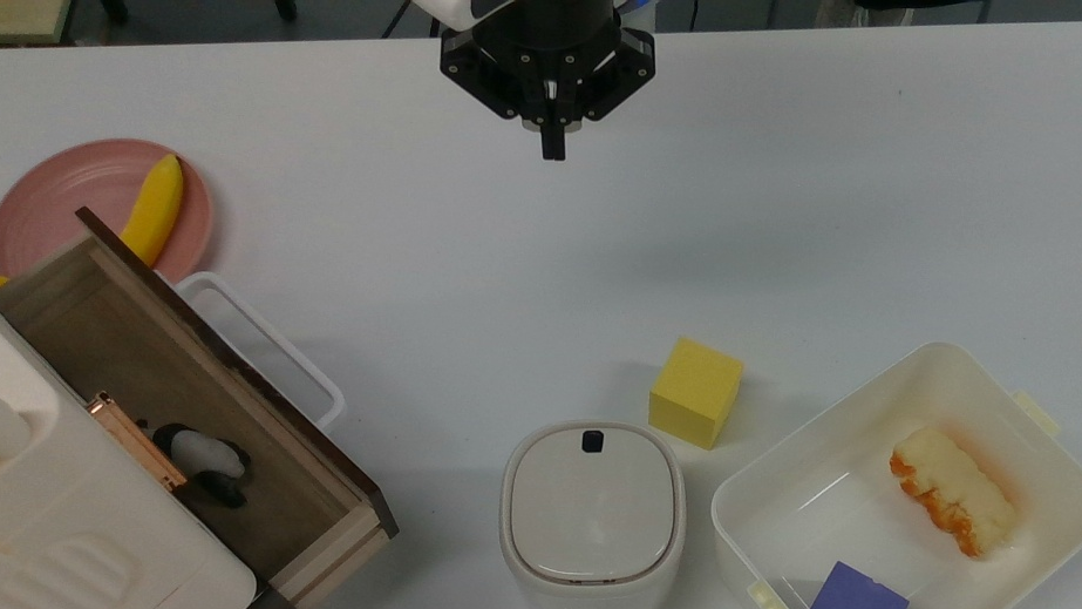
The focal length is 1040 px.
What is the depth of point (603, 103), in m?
0.637
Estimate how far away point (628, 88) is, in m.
0.625
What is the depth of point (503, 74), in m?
0.638
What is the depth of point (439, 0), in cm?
47.2
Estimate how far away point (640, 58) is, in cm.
60.9
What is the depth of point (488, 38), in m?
0.584
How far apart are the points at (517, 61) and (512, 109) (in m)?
0.051
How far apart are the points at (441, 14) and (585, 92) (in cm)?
17.5
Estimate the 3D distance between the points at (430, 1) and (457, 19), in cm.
1.4
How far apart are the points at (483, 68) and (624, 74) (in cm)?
8.4
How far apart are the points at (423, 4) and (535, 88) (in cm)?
13.8
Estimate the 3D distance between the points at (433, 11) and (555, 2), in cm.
7.4
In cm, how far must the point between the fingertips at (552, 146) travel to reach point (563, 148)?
1.2
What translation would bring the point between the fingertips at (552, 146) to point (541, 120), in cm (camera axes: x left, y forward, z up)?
0.3, -4.4, 0.4
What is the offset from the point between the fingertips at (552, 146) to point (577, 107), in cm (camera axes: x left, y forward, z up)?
-2.0, -4.5, 1.2
